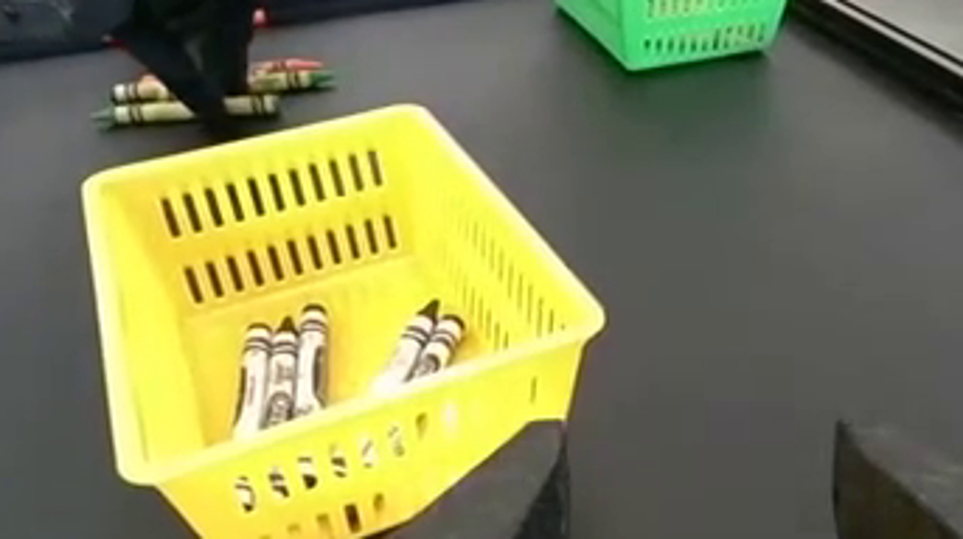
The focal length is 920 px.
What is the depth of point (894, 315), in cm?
32.5
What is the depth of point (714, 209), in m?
0.39
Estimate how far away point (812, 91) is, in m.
0.48
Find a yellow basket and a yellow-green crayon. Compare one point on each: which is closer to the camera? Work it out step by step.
Yellow basket: pixel (343, 211), depth ≈ 33.3 cm
Yellow-green crayon: pixel (138, 113), depth ≈ 46.3 cm
Compare the depths: 33.3 < 46.3
Answer: yellow basket
